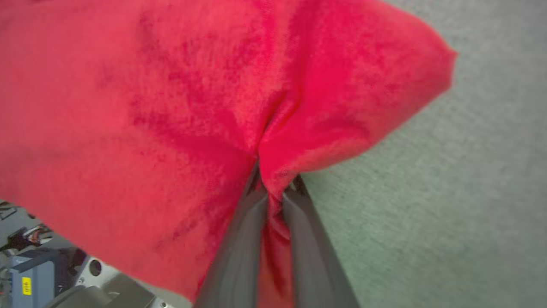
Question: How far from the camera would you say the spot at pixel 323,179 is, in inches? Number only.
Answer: 3.9

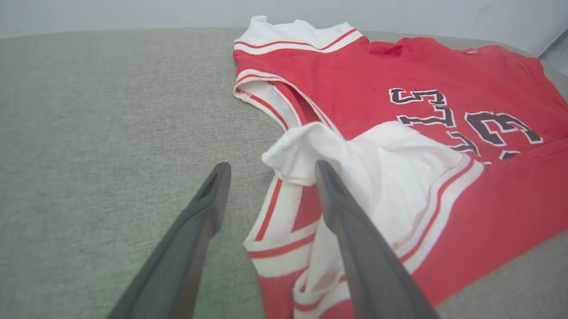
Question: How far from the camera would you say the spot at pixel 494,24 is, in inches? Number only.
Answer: 25.4

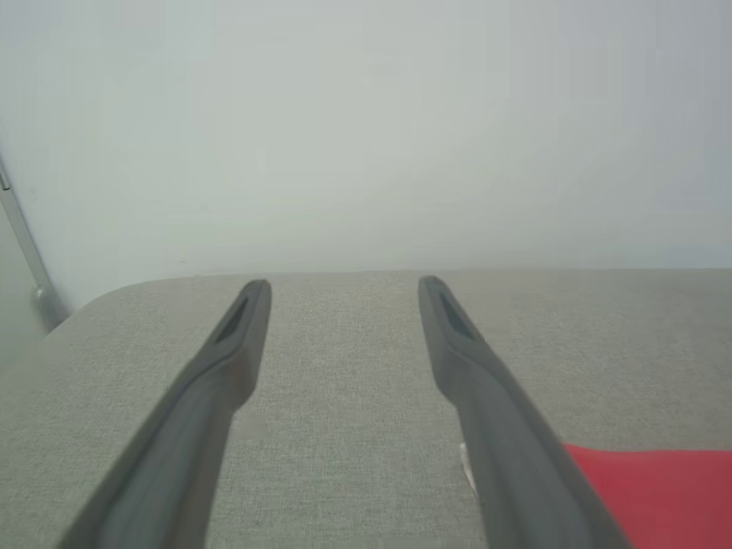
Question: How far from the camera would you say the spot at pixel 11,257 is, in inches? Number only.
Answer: 25.2

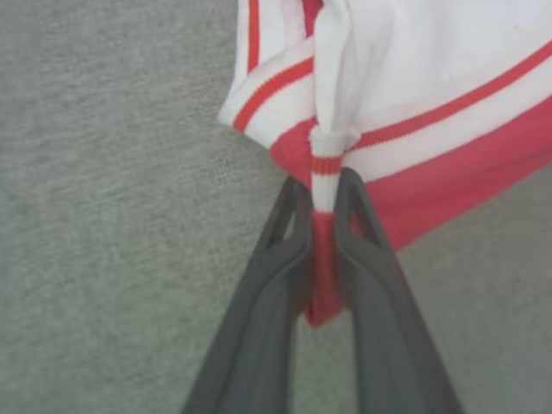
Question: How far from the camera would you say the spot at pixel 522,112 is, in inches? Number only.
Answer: 5.1

